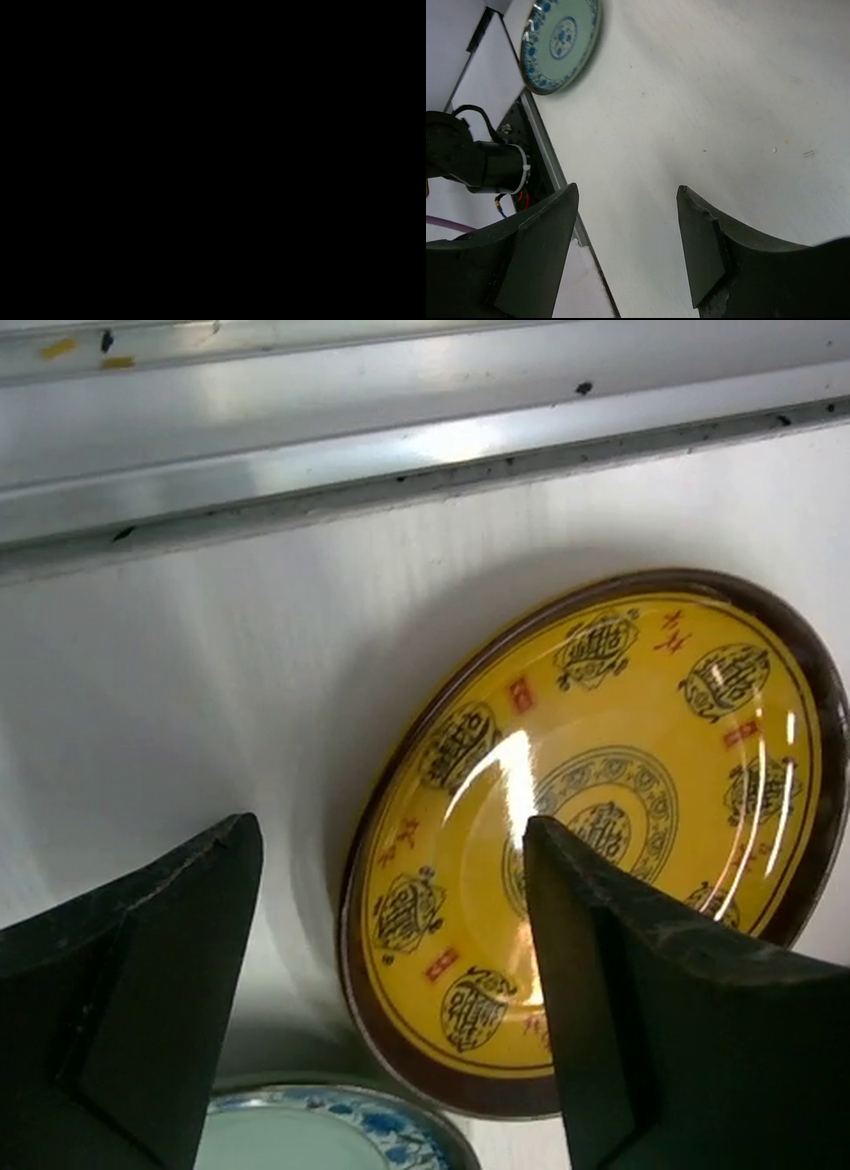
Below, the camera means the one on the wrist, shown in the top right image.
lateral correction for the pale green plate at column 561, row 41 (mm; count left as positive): 90
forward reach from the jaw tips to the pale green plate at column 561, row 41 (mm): 236
